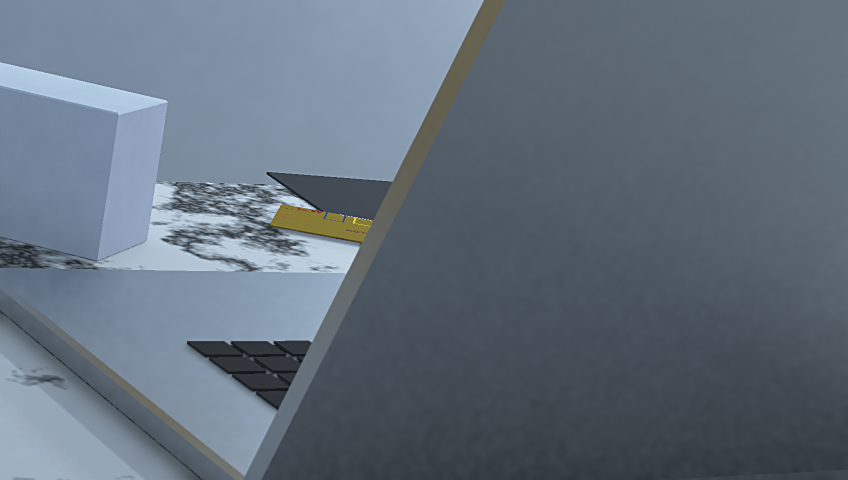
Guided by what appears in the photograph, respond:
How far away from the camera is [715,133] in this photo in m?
0.633

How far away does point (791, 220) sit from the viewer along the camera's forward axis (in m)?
0.681

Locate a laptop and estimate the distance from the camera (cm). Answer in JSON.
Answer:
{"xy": [532, 274], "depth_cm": 64.5}

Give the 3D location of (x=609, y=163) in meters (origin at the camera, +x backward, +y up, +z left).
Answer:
(-0.623, 0.023, -0.055)

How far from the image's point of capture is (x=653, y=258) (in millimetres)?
665

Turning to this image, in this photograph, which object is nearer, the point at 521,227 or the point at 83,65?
the point at 521,227

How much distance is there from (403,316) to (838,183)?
0.500 ft

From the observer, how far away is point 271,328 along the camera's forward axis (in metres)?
0.845

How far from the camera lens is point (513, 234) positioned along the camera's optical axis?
2.058 ft

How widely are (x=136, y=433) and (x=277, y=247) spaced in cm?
30.9

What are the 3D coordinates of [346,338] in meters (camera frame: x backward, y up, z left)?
(-0.629, -0.029, 0.023)

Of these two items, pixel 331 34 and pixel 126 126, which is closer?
pixel 126 126

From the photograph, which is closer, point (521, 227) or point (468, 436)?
point (521, 227)

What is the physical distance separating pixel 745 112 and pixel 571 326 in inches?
3.60

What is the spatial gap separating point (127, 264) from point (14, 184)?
2.47 inches

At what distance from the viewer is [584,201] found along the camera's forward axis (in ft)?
2.068

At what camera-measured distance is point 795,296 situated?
0.713m

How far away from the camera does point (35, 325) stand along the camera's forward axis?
2.657 feet
